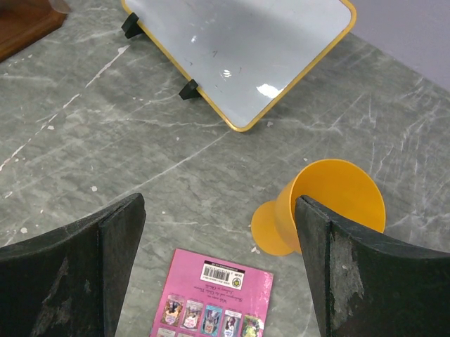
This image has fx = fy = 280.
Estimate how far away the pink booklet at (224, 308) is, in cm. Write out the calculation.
Physical size ~ 12.8 cm
Opposite edges: (162, 292), (265, 319)
Size in the image = sqrt((265 - 162)**2 + (319 - 292)**2) = 106 px
Depth = focal length * physical size / size in the image = 280 * 12.8 / 106 = 33.8 cm
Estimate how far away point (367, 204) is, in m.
0.242
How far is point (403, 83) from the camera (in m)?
0.480
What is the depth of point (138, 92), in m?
0.417
